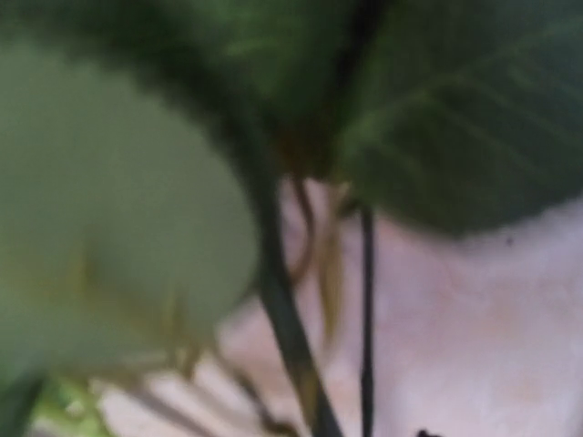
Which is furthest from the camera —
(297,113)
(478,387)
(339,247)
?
(478,387)

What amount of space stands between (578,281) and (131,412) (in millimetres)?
143

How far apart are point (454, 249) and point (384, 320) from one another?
2.7 centimetres

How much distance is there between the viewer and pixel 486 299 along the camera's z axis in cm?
12.9

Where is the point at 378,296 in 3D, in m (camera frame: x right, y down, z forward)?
(0.024, 0.020, 0.119)

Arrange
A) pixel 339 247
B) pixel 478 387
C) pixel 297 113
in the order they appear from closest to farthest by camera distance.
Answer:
pixel 297 113, pixel 339 247, pixel 478 387

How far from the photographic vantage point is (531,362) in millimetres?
149

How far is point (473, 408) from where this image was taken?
152 mm

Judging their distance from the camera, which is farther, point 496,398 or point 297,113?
point 496,398

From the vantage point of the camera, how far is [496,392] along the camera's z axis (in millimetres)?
152

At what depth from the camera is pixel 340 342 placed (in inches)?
4.85

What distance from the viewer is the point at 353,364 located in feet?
0.420

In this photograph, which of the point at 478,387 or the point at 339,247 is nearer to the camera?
the point at 339,247

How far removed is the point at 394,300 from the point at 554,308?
6.2 cm

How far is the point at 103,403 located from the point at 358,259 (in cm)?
7.8

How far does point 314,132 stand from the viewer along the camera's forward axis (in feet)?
0.227

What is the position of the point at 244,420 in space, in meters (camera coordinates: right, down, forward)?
(-0.012, 0.059, 0.129)

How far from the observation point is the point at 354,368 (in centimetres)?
12.9

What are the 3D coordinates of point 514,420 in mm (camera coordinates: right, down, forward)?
(90, 80, 164)

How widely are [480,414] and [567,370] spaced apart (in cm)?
4.0

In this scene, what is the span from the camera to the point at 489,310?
0.131 meters

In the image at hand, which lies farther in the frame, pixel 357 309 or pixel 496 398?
pixel 496 398

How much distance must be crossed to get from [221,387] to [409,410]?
6.5cm
